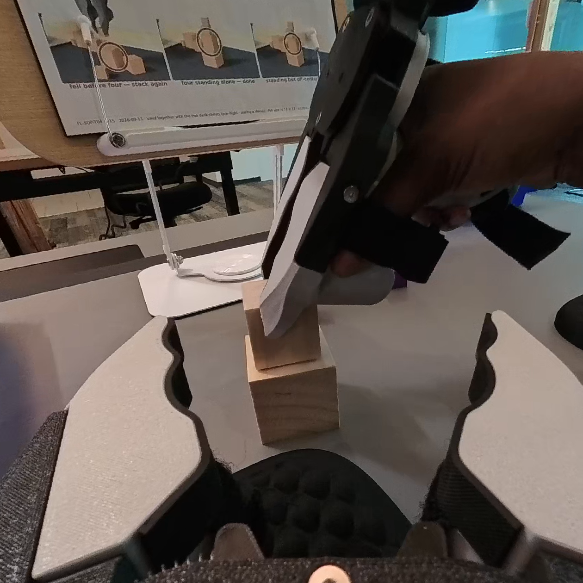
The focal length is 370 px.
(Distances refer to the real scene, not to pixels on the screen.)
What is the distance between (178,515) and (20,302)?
1.633ft

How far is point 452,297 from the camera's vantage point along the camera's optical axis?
1.216 ft

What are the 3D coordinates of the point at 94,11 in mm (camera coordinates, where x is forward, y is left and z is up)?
(351, 155, 223)

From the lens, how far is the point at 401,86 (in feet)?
0.443

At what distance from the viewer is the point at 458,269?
429 millimetres

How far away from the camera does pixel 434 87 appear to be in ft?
0.515

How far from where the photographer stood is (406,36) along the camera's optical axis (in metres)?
0.130

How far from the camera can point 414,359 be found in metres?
0.283

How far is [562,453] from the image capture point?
6.3 centimetres

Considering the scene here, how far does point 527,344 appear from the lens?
0.095 m

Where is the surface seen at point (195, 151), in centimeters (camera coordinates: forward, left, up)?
(38.5, 8.6, 12.9)

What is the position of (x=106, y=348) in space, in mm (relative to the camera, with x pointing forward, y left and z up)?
(353, 163, -55)

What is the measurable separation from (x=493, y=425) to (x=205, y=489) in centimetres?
5.9

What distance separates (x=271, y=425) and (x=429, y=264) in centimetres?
13.1

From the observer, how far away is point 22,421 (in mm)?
275
